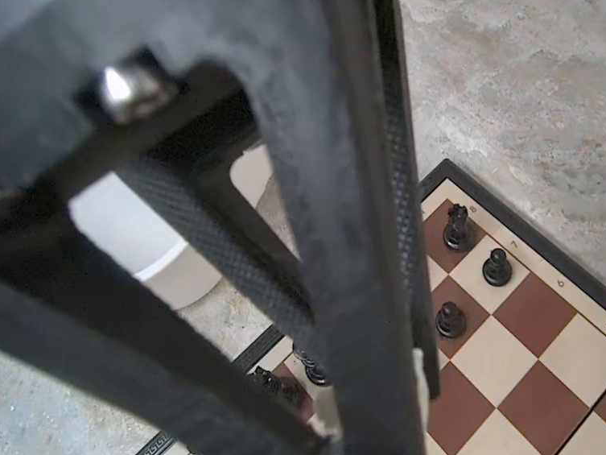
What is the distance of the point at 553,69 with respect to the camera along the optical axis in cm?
34.8

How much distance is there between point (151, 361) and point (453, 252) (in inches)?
9.81

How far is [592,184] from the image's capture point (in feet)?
1.002

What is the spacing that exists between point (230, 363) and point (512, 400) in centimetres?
22.0

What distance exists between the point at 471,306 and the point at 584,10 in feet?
0.774

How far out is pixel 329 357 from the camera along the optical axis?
0.066 metres

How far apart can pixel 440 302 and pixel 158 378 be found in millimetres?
237

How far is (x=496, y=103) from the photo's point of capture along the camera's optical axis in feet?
1.146

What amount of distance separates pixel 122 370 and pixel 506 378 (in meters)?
0.234

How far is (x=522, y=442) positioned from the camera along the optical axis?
0.808 feet

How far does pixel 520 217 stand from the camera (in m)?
0.294

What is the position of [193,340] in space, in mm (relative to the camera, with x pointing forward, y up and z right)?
(76, -14, -14)

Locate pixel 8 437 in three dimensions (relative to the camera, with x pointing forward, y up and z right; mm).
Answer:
(347, -110, -162)

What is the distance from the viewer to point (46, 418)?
0.345 meters

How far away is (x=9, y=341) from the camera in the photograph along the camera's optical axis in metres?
0.069

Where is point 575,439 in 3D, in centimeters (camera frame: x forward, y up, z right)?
(24.0, -9.3, 12.9)

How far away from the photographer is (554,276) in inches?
10.77

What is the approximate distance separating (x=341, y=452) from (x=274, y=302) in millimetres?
41
